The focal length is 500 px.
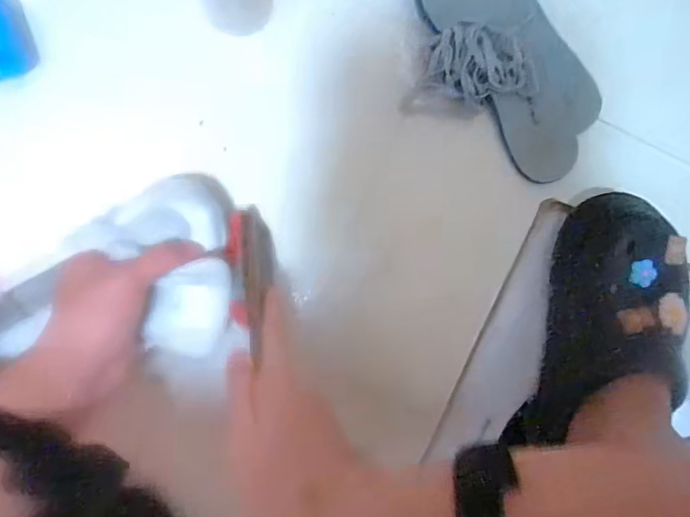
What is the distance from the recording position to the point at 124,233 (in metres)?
0.356

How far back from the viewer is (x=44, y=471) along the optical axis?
26.9cm

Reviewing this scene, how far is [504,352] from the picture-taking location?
0.442 metres

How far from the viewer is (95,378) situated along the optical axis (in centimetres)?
29.9

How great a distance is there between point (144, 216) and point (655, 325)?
38.3cm

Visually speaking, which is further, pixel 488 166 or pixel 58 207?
pixel 58 207

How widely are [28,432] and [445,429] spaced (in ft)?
1.041

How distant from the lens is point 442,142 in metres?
0.426

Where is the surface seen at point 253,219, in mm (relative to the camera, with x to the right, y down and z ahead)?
(-72, -31, 399)

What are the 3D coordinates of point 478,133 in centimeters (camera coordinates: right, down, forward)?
(11.2, -10.5, 42.2)

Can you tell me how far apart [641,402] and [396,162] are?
0.265 m

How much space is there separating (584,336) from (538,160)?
0.150 metres

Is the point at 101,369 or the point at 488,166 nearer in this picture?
the point at 101,369

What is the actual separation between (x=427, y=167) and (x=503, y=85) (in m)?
0.086

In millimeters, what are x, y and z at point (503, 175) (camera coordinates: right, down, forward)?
(135, -71, 428)

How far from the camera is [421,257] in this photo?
444 millimetres

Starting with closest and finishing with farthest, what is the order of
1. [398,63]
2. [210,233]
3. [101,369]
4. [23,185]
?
1. [101,369]
2. [210,233]
3. [398,63]
4. [23,185]

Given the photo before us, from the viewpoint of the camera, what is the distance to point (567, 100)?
41.0cm

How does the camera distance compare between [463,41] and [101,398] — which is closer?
[101,398]

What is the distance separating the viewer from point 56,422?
0.277 metres

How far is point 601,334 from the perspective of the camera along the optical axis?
404 millimetres

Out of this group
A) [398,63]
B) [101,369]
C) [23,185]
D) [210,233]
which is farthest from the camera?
[23,185]
